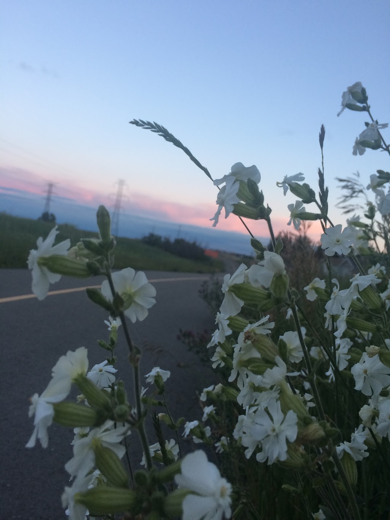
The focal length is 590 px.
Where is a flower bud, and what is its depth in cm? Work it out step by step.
Position in the image: (64, 266)
Edge pixels: (37, 259), (90, 272)
Span in the image = √((90 - 37)² + (272 - 259)²) = 55 px
Physical span ≈ 2.0 cm
Distance = focal length · physical span / span in the image = 590 · 2.0 / 55 = 21.5 cm
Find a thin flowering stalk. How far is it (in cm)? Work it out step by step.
Position in the image: (135, 373)
Edge pixels: (108, 253), (150, 468)
Span in the image = √((150 - 108)² + (468 - 253)²) = 219 px
Physical span ≈ 7.6 cm
Distance = focal length · physical span / span in the image = 590 · 7.6 / 219 = 20.5 cm
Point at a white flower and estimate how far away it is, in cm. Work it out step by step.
Position in the image: (42, 271)
Edge pixels: (38, 299), (55, 226)
Span in the image = √((55 - 38)² + (299 - 226)²) = 75 px
Physical span ≈ 2.8 cm
Distance = focal length · physical span / span in the image = 590 · 2.8 / 75 = 22.0 cm
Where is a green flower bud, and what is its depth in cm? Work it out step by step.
Position in the image: (106, 500)
Edge pixels: (74, 500), (135, 500)
Span in the image = 135 - 74 = 61 px
Physical span ≈ 2.0 cm
Distance = focal length · physical span / span in the image = 590 · 2.0 / 61 = 19.3 cm
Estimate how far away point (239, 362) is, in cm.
26.1
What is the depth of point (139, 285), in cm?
22.5
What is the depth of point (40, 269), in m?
0.22
